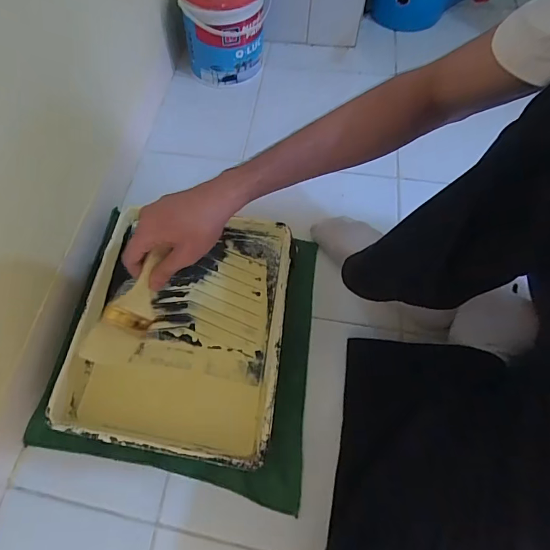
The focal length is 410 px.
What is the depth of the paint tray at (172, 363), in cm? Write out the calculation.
Endpoints: (236, 218), (193, 458)
Real size ~ 36.4 cm
Apparent size = sqrt((236 - 193)**2 + (458 - 218)**2) = 244 px
Distance from the camera = focal length * real size / apparent size = 410 * 36.4 / 244 = 61.2 cm
